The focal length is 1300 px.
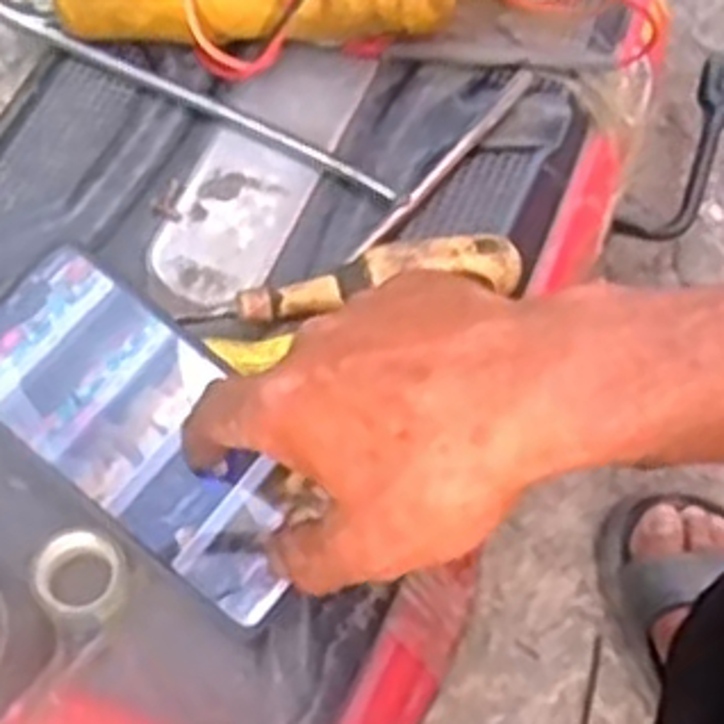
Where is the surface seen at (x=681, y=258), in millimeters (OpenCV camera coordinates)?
(244, -79, 997)

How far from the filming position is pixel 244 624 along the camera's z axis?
483 millimetres

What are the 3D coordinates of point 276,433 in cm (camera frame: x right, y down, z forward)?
(-2.7, 2.2, 40.7)

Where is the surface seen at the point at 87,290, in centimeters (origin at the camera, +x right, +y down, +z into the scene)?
(-10.8, -2.8, 51.1)

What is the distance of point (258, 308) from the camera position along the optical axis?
0.537 metres

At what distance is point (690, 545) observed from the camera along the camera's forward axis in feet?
2.740

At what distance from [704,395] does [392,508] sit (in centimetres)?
9.6

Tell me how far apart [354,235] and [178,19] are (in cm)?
13.0

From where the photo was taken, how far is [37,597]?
0.480m

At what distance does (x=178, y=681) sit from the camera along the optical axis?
0.487 meters

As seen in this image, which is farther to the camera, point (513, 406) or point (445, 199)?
point (445, 199)

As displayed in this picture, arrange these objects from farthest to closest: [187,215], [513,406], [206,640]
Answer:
1. [187,215]
2. [206,640]
3. [513,406]

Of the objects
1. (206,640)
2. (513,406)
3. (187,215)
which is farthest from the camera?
(187,215)

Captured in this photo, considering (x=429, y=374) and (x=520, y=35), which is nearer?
(x=429, y=374)

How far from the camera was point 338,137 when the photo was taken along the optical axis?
596 millimetres

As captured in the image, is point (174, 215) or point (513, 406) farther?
point (174, 215)

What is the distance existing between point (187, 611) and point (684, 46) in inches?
29.90

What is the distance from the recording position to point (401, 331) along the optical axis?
39.9 cm

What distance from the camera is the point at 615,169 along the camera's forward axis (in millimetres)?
635

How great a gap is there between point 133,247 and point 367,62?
146 millimetres

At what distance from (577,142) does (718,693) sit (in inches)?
11.55

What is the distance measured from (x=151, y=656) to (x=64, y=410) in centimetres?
10.0

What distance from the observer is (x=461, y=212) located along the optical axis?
0.590 metres
